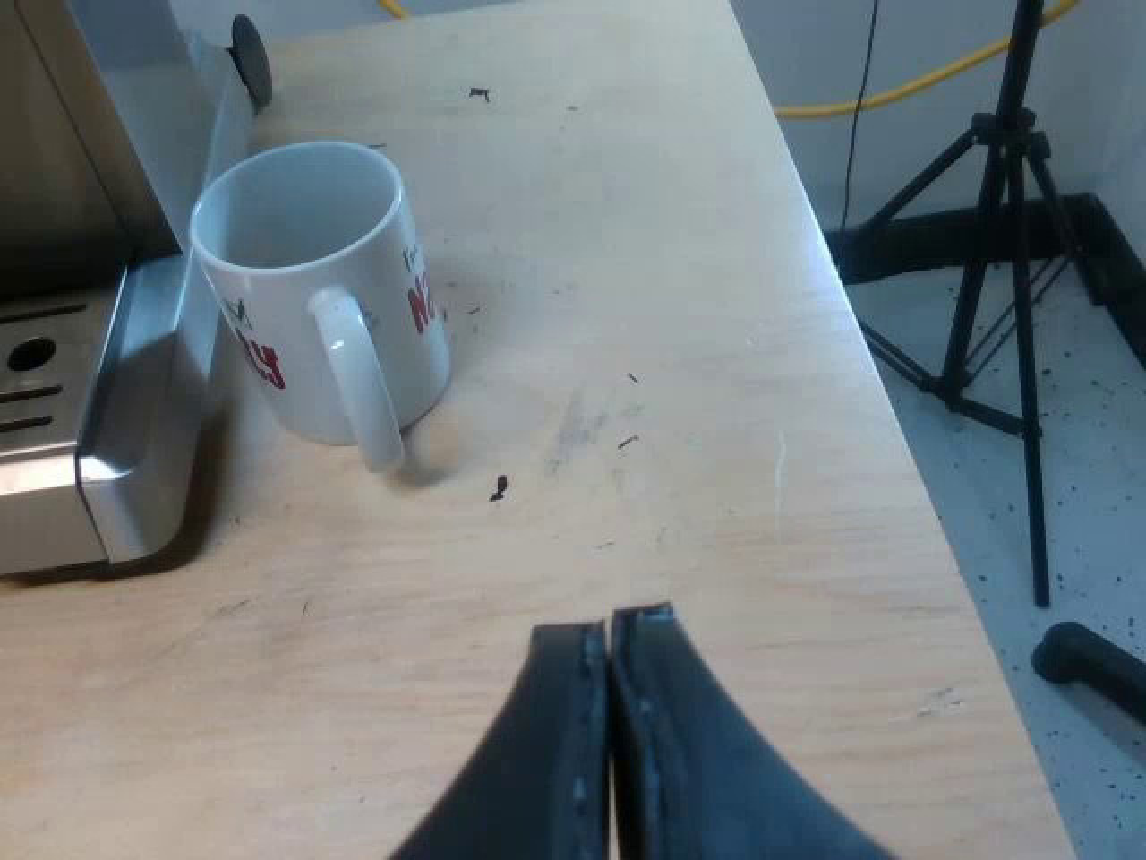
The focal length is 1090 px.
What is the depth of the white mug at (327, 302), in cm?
45.1
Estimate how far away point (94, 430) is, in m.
0.403
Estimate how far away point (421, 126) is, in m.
0.624
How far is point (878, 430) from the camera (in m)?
0.444
